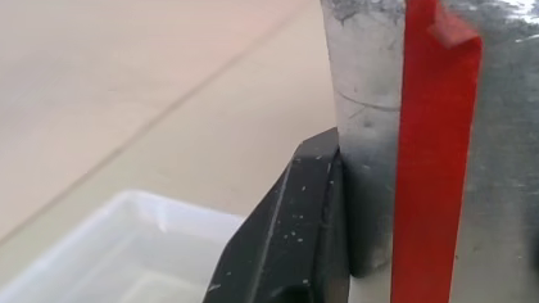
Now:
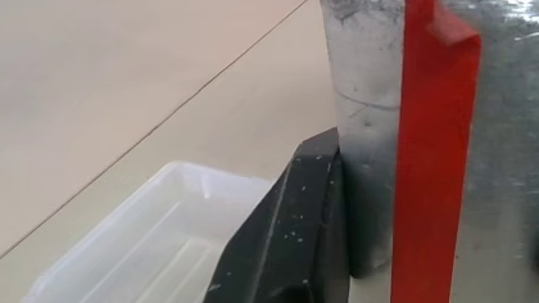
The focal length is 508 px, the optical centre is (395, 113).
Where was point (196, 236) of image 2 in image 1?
[153, 271]
